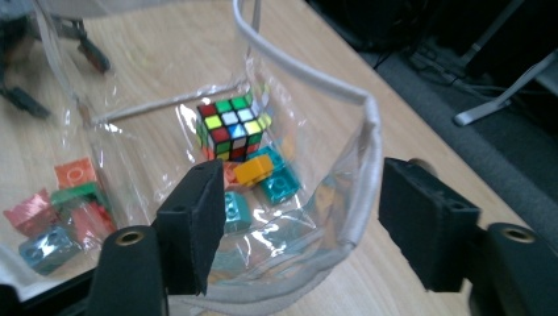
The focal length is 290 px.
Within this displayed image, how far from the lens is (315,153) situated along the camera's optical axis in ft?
1.24

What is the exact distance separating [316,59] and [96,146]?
1.176 ft

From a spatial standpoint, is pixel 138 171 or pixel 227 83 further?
pixel 227 83

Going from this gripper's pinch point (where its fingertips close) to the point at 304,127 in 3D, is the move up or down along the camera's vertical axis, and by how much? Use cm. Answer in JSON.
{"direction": "up", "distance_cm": 5.3}

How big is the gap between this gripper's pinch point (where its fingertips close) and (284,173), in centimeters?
21.7

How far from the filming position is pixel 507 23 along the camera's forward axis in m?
1.63

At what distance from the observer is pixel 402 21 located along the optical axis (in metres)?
1.69

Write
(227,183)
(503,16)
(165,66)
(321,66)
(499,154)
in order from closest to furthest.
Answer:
(227,183), (165,66), (321,66), (499,154), (503,16)

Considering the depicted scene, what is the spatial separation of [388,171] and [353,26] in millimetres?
1790

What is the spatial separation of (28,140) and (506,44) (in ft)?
7.24

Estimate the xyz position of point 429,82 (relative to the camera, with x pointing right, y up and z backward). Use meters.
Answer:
(0.916, 0.465, -1.719)

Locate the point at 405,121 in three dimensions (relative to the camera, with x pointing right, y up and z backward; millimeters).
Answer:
(206, 60, -459)

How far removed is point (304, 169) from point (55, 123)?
0.29 meters

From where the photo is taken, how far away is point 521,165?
148.1 cm

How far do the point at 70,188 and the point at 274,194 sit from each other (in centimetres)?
18.8

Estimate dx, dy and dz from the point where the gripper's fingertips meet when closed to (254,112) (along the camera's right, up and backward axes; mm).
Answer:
(-35, 60, -207)

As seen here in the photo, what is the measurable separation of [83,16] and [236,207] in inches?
7.82

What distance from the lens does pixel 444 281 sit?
0.233 feet

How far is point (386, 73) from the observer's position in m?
1.68

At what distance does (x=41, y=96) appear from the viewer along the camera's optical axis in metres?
0.34

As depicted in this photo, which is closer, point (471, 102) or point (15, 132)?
point (15, 132)

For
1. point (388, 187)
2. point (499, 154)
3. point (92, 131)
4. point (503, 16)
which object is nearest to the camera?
point (388, 187)

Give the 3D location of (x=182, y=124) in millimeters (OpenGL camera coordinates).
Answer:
(-121, 44, -359)

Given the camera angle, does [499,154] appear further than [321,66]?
Yes

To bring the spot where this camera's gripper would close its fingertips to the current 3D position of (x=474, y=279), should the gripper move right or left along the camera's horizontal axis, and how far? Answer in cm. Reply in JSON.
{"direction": "right", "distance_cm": 3.7}

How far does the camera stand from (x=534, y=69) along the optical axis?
1.47 metres

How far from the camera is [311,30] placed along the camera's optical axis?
0.54 m
